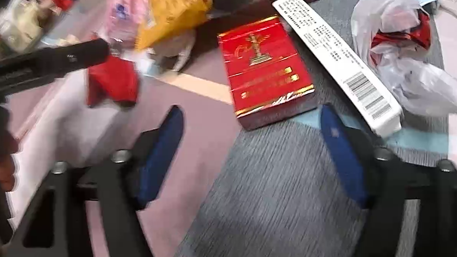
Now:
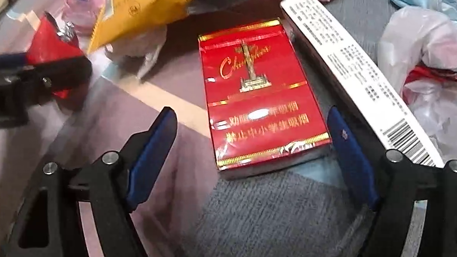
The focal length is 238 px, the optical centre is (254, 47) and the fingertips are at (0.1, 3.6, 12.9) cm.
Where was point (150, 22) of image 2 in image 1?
[182, 27]
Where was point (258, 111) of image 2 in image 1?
[263, 76]
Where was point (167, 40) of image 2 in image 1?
[196, 39]
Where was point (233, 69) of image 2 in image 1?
[244, 52]
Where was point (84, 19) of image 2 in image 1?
[127, 33]
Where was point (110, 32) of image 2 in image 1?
[153, 37]
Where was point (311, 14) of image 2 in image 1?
[294, 8]
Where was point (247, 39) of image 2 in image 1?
[253, 31]
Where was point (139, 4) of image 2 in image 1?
[173, 14]
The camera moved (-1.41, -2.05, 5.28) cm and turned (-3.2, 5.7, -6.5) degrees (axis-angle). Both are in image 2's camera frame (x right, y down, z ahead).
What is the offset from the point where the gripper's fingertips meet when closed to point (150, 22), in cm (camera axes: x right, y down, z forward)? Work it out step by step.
In image 1: (182, 27)
Lens distortion: small
Without the rotation = (182, 27) rotated by (3.2, -5.7, 6.5) degrees = (158, 3)
Shift in y = 3 - 22 = -19 px
Pixels from centre = 3 - 47 = -44 px
Depth = (focal length * move down - pixels from centre * move ahead) / shift = (238 * (-2.05) - (-44) * 5.28) / (-19) = (-487.9 - (-232.32)) / (-19) = -255.58 / (-19) = 13.5 cm
Right of the camera ≈ -6.4 cm
Down from the camera ≈ -1.5 cm
From the fingertips = (right, down, depth) - fingertips = (-6.4, -1.5, 13.5) - (0.1, 3.6, 12.9) = (-6.5, -5.1, 0.6) cm
Between the fingers? no
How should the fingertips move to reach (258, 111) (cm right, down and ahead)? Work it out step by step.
In image 1: (263, 76)
Lens distortion: small
Without the rotation = (263, 76) rotated by (3.2, -5.7, 6.5) degrees = (237, 62)
Shift in y = 62 - 111 = -49 px
Pixels from centre = 62 - 47 = 15 px
Depth = (focal length * move down - pixels from centre * move ahead) / shift = (238 * (-2.05) - 15 * 5.28) / (-49) = (-487.9 - 79.2) / (-49) = -567.1 / (-49) = 11.6 cm
Right of the camera = (x - centre x) * depth / focal length = (258 - 254) * 11.6 / 238 = 0.2 cm
Down from the camera = (y - centre y) * depth / focal length = (111 - 47) * 11.6 / 238 = 3.1 cm
From the fingertips = (right, down, depth) - fingertips = (0.2, 3.1, 11.6) - (0.1, 3.6, 12.9) = (0.1, -0.5, -1.3) cm
Between the fingers? yes
